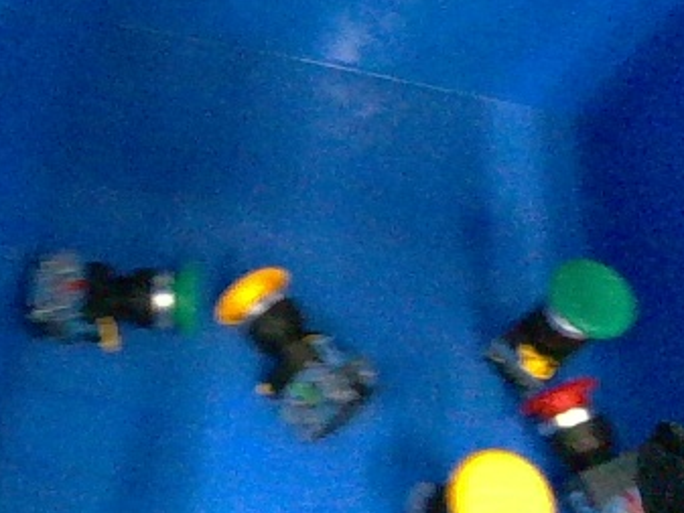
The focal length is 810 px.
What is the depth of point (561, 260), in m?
0.457
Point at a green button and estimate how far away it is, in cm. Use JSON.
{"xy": [591, 297], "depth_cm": 36.0}
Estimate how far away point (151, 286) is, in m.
0.376
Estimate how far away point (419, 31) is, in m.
0.484
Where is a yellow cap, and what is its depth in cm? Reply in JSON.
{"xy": [502, 501], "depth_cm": 30.4}
